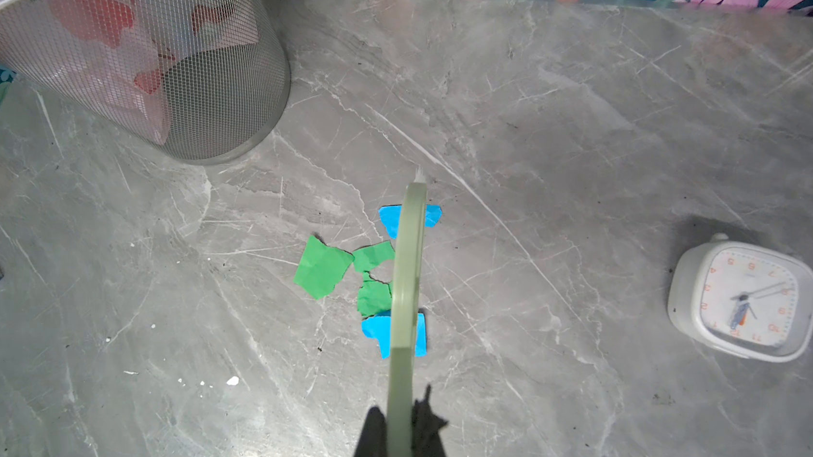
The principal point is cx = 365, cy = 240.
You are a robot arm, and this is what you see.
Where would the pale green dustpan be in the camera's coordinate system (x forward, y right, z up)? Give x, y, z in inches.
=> [4.4, 0.2, -0.6]
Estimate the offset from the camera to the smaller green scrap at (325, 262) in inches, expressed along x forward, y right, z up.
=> [14.8, -2.9, -1.1]
